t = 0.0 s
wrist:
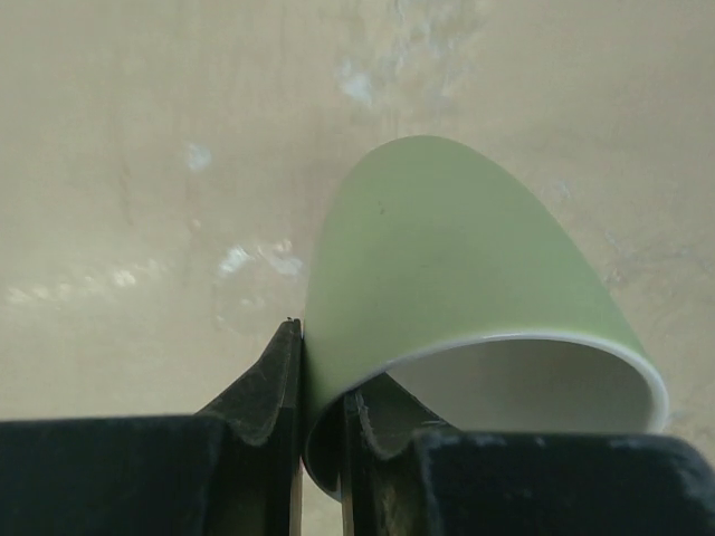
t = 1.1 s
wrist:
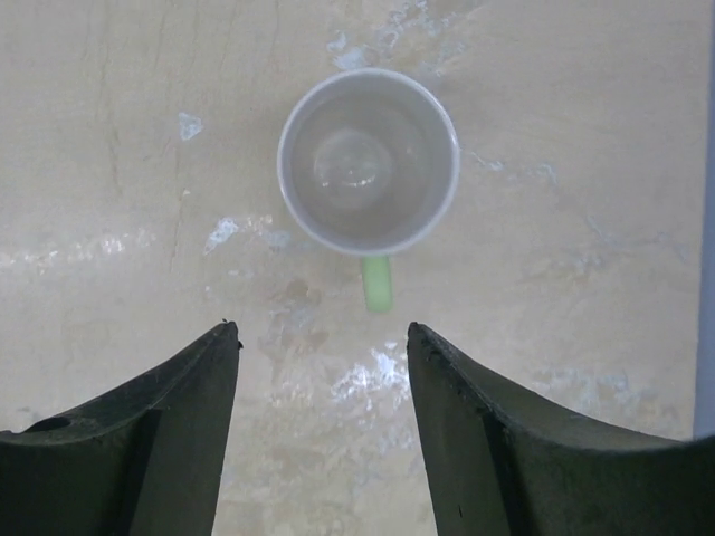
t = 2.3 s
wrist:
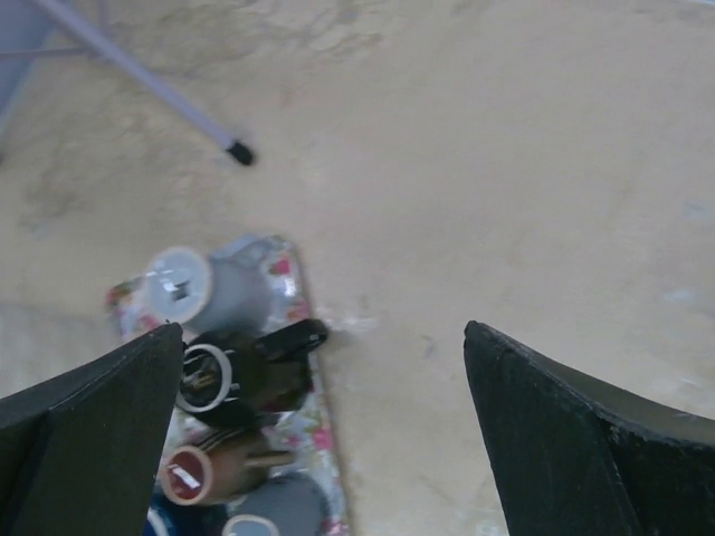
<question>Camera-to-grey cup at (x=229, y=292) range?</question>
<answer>395 mm</answer>
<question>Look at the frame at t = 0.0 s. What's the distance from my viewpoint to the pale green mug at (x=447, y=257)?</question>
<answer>105 mm</answer>
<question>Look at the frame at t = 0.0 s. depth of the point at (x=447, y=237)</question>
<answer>110 mm</answer>
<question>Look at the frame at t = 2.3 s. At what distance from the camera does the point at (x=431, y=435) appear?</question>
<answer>400 mm</answer>
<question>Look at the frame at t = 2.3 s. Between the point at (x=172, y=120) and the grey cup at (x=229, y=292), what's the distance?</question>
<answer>264 mm</answer>
